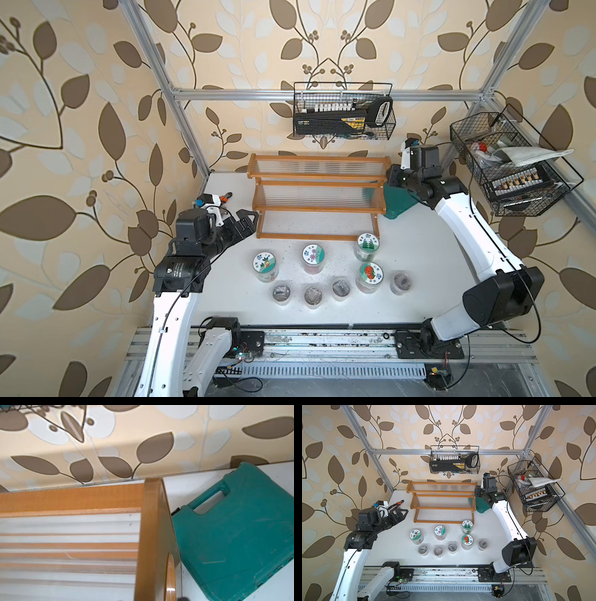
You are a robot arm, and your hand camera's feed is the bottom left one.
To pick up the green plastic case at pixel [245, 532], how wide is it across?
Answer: 24.0 cm
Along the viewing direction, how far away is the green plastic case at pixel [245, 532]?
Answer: 33.8 cm
